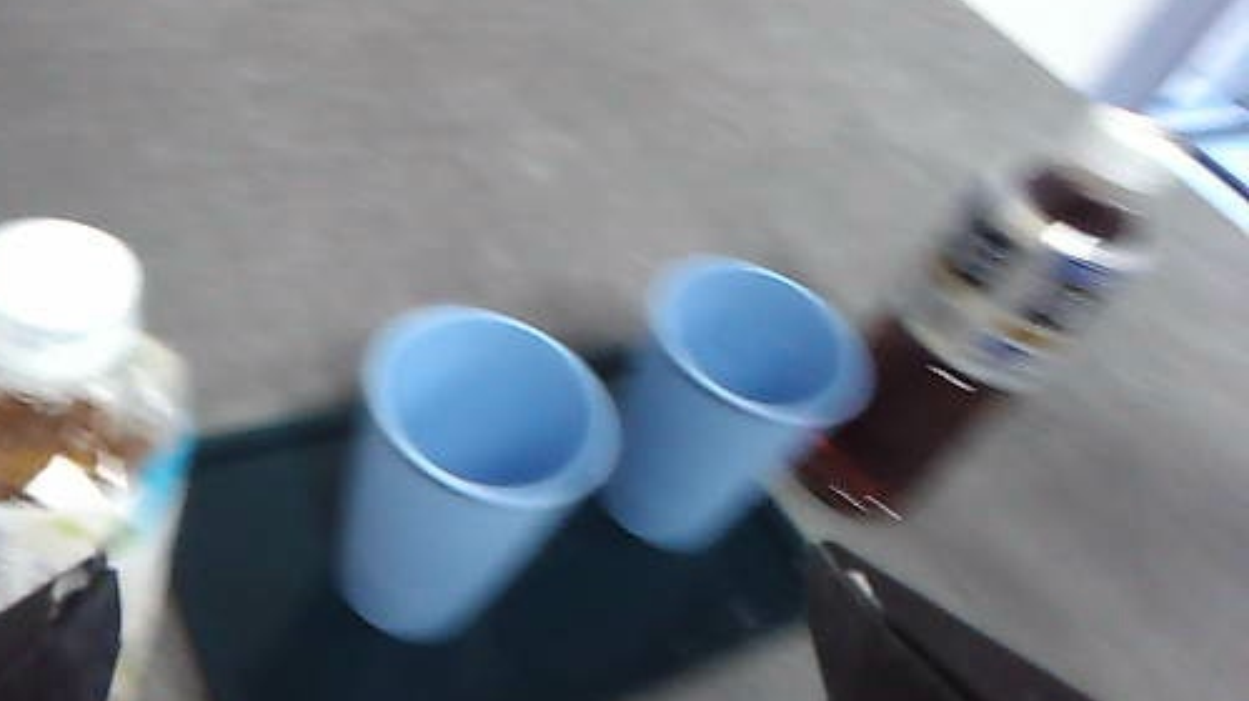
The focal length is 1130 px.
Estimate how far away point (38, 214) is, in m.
0.538
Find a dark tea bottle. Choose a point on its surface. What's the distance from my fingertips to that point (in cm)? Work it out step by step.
Where the fingertips would meet: pixel (475, 582), depth ≈ 12.3 cm
Dark tea bottle: pixel (1039, 246), depth ≈ 42.2 cm
Ahead = object depth - fingertip depth = 42.2 - 12.3 = 29.9 cm
Right of the fingertips ≈ 21.1 cm
Down from the fingertips ≈ -5.3 cm
Total distance = sqrt(ahead^2 + right^2 + down^2) = sqrt(29.9^2 + 21.1^2 + (-5.3)^2) = 37.0 cm
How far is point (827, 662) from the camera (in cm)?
11.4
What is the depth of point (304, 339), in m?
0.522
